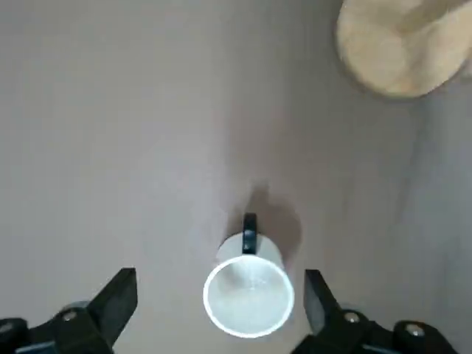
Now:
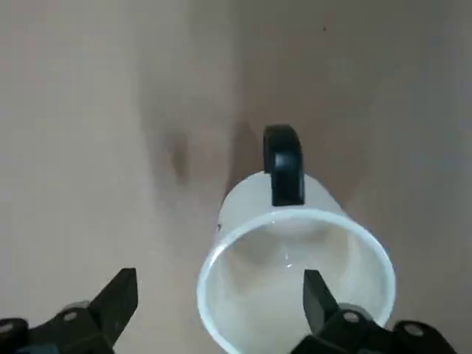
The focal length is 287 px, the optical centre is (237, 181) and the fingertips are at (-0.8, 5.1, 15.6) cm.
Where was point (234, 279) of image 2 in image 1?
[223, 288]
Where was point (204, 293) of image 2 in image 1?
[207, 294]
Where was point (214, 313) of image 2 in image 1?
[212, 305]
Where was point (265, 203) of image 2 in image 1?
[238, 251]
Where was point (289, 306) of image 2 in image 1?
[252, 305]
